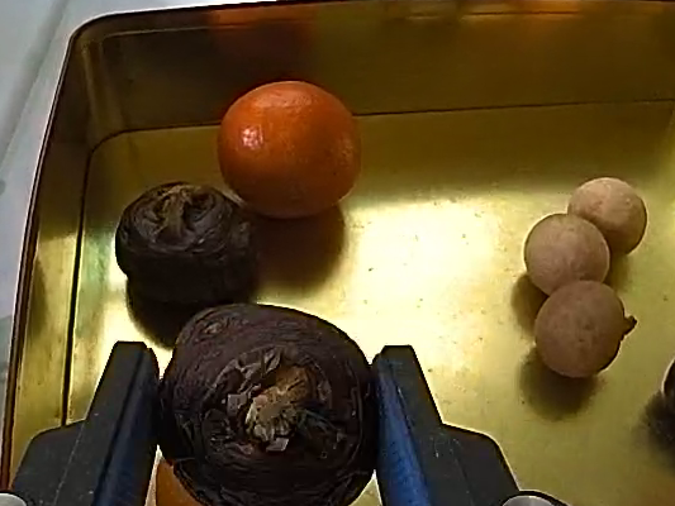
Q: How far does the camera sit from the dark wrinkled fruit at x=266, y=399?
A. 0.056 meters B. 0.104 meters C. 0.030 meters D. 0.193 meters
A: B
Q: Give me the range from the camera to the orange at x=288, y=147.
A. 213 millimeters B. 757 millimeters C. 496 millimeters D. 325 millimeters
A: A
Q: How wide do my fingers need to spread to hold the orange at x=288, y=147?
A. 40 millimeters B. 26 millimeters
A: A
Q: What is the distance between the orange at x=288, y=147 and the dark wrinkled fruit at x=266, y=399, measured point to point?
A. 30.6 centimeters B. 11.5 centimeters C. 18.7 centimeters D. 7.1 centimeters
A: B
